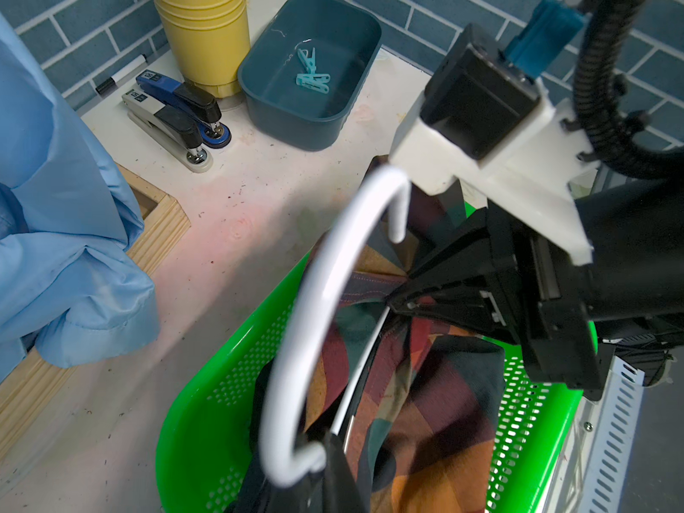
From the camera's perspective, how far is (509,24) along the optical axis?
501 mm

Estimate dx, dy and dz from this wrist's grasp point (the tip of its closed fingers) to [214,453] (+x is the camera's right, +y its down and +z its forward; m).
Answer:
(-0.105, 0.108, 0.145)

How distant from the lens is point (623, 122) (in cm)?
11.2

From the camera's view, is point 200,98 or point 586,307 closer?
point 586,307

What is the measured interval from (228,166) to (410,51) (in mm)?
432

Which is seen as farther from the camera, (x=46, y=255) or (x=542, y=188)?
(x=46, y=255)

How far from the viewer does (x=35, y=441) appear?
247 mm

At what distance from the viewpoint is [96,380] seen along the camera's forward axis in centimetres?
27.7

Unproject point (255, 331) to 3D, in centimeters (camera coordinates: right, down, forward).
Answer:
(-7.8, 6.3, 24.7)

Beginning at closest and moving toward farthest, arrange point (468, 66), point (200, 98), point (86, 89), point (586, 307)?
1. point (468, 66)
2. point (586, 307)
3. point (200, 98)
4. point (86, 89)

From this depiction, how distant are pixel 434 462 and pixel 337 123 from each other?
0.38 meters

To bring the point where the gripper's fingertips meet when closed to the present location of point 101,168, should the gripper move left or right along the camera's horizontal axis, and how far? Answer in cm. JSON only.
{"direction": "left", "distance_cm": 17.4}

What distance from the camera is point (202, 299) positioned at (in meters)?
0.33

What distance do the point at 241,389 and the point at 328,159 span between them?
1.058 feet

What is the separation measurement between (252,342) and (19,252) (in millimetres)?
211

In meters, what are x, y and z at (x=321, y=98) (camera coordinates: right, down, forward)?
(-0.038, -0.243, 0.489)

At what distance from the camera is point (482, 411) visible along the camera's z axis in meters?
0.24

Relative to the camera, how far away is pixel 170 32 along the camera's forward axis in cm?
35.3

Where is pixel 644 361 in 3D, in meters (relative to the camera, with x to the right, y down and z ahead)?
(0.387, 0.128, 0.403)

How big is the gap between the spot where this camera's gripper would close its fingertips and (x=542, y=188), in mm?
115

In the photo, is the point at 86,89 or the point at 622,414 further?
the point at 86,89

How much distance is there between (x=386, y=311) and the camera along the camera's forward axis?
0.20 metres

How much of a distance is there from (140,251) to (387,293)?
0.892 ft

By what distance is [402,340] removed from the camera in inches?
8.04

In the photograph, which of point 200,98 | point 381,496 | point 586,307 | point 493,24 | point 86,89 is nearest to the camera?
point 586,307

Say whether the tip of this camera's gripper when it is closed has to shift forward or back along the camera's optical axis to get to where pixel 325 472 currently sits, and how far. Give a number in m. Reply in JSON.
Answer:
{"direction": "back", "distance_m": 0.020}

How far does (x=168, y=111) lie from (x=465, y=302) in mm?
407
